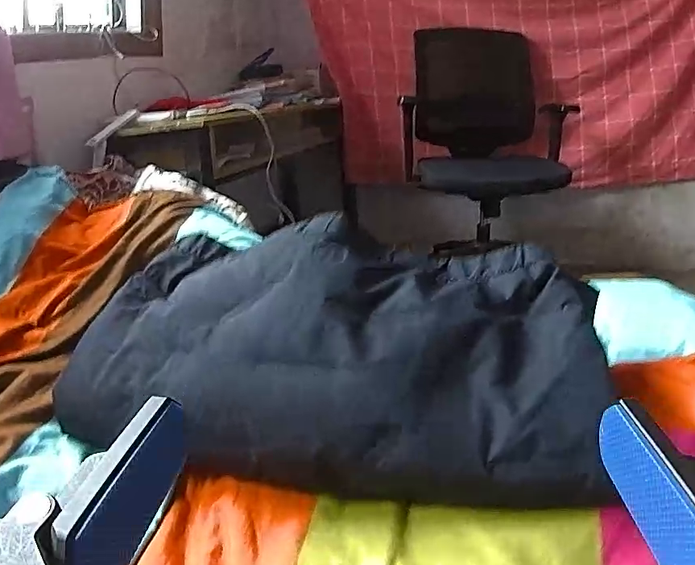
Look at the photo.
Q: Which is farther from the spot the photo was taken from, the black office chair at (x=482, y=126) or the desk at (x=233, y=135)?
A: the black office chair
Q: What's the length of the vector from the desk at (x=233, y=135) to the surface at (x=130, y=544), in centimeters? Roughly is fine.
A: 126 centimetres
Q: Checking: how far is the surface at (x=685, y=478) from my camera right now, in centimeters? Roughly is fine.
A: 7 centimetres
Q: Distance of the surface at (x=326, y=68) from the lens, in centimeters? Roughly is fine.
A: 193 centimetres
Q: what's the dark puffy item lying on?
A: a multicoloured bedspread
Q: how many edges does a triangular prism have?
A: nine edges
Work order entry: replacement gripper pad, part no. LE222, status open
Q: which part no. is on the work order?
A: LE222
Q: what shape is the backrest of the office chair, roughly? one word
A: Rectangular
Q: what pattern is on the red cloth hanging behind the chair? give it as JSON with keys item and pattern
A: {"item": "red hanging cloth", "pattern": "grid of thin pale lines"}
